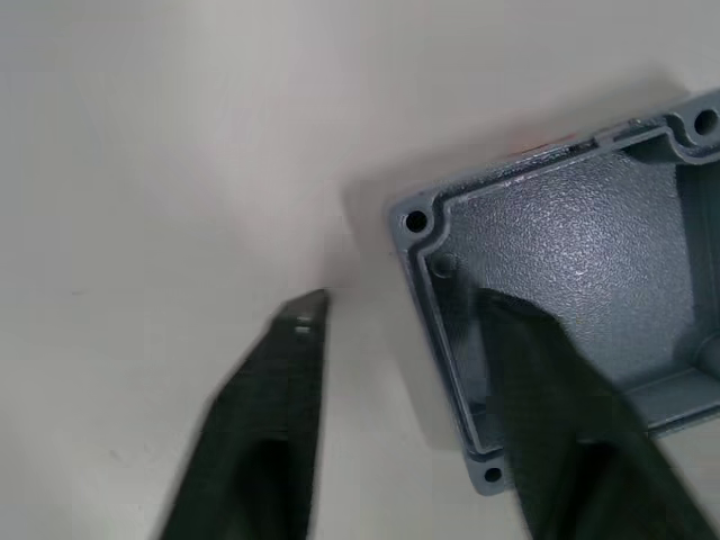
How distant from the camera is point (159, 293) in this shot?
0.098 m

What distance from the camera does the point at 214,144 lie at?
0.093 m

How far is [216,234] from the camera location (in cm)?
9.7

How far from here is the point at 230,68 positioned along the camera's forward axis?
0.090 meters

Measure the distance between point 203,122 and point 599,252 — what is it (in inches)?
3.55

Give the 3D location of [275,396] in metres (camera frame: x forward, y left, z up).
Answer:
(0.064, 0.013, -0.019)

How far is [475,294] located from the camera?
0.320 feet

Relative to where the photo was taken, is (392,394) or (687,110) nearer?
(687,110)

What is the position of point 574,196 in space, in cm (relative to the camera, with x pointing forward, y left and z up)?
(9.3, -4.5, 1.5)

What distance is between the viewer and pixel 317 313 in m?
0.085

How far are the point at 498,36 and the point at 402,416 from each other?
8.8cm

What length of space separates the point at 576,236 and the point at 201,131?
3.29 inches

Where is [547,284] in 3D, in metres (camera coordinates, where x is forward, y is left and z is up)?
(0.099, -0.042, -0.003)

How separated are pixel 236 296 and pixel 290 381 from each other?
3.9cm

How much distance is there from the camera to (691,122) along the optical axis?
8.2cm

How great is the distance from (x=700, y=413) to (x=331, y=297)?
0.088 meters

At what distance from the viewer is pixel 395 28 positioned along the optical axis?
9.0 cm

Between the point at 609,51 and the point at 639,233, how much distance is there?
0.040 m

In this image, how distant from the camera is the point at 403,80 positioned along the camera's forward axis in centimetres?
9.2
